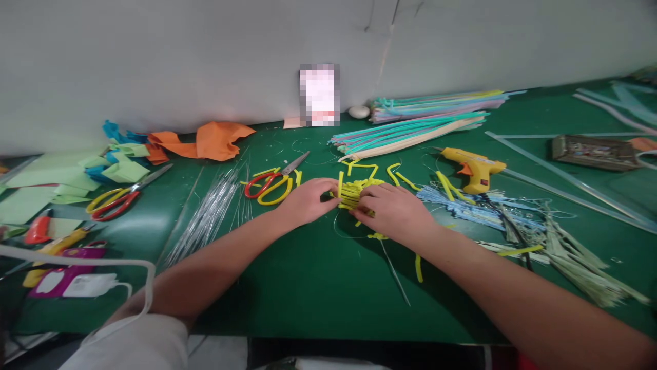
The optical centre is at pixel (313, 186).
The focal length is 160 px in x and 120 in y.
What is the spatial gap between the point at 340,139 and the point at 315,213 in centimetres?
23.0

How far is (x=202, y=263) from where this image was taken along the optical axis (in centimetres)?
21.6

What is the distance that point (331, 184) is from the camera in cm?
27.6

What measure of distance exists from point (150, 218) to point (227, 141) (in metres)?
0.310

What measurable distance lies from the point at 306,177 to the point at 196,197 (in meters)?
0.268

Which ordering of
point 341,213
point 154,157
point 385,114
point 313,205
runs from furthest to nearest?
1. point 154,157
2. point 385,114
3. point 341,213
4. point 313,205

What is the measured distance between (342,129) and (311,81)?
0.539ft

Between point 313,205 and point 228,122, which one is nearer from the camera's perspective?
point 313,205

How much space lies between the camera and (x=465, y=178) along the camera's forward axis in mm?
308

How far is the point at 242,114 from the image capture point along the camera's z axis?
492mm

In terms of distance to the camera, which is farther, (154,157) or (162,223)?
(154,157)

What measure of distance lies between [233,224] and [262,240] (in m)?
0.116

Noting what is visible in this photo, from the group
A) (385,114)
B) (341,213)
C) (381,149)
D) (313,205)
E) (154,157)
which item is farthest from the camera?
(154,157)

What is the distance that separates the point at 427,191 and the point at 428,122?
0.202m

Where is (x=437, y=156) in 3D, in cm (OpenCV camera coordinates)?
(26.4, -8.6, 34.2)

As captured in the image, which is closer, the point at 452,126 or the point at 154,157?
the point at 452,126

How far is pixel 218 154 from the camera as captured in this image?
0.420 metres

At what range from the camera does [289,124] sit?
474mm

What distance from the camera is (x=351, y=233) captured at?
27.2 cm

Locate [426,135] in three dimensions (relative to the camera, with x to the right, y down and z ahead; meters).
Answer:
(0.241, -0.145, 0.342)

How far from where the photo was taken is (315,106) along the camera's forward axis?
1.326 ft

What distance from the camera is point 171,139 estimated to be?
1.518 ft

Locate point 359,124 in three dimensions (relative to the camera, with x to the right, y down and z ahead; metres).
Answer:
(0.127, -0.228, 0.441)
